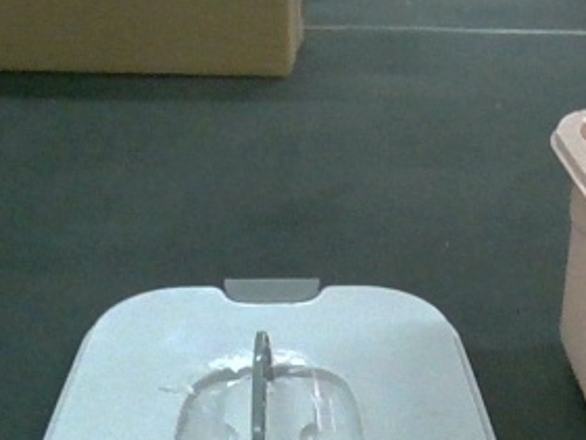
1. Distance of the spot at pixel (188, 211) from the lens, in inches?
about 29.9 inches
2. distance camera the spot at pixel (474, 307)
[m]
about 0.588 meters
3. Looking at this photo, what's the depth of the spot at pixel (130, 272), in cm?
about 65.0 centimeters
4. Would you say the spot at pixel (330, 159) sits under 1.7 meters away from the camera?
yes
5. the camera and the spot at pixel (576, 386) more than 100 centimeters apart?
no
